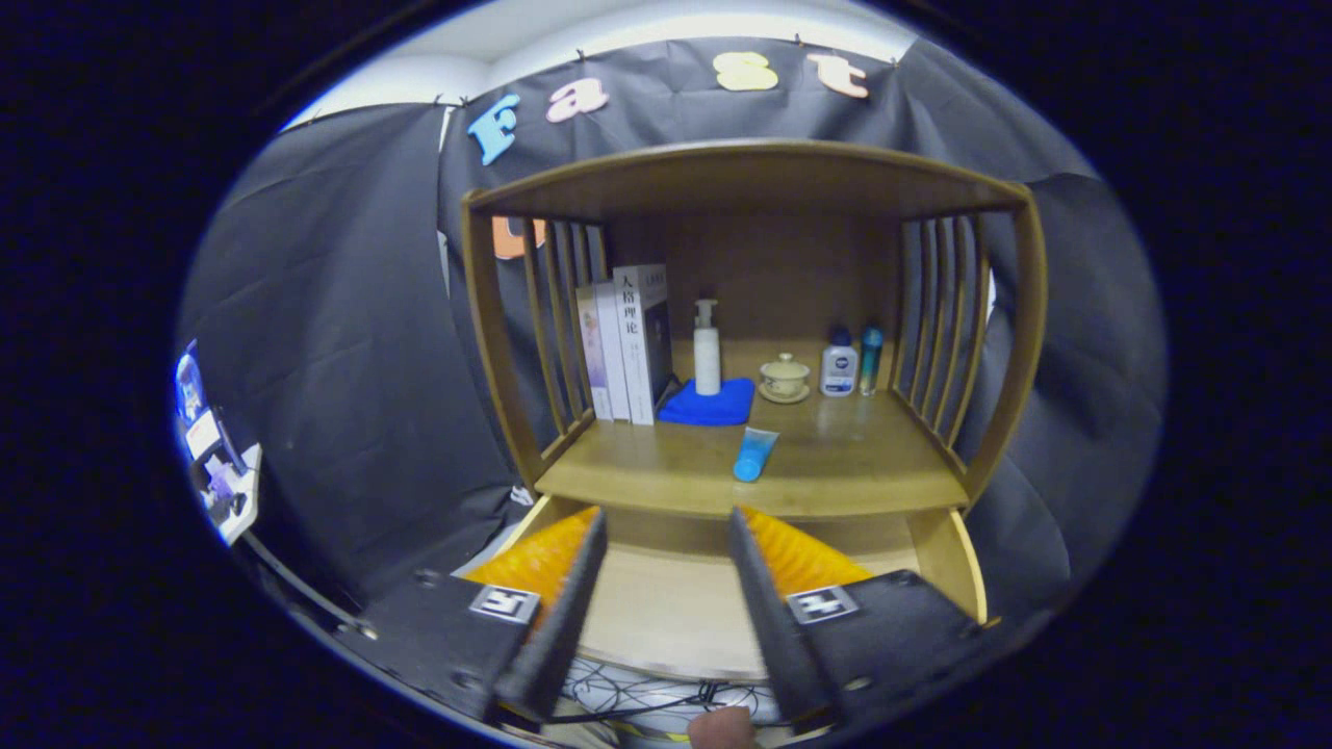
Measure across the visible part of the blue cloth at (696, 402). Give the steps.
Physical size ≈ 13.5 cm
Endpoints: (667, 402), (751, 402)
Apparent size = 751 - 667 = 84 px
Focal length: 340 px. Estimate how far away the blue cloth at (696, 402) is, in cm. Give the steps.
Depth = focal length × physical size / apparent size = 340 × 13.5 / 84 = 54.6 cm
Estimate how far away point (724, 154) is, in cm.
22.0
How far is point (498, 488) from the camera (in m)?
1.18
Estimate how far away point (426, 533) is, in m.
0.84
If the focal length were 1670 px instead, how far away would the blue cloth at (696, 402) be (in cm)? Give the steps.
Depth = focal length × physical size / apparent size = 1670 × 13.5 / 84 = 268.4 cm
